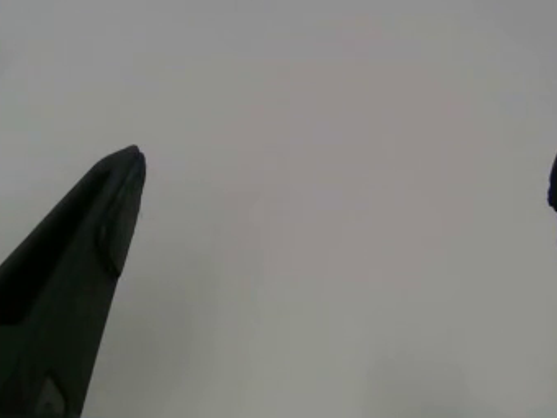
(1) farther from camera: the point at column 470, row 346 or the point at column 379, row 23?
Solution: The point at column 379, row 23
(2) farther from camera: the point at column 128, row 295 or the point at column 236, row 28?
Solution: The point at column 236, row 28
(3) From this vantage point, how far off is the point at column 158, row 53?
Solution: 17.4 in
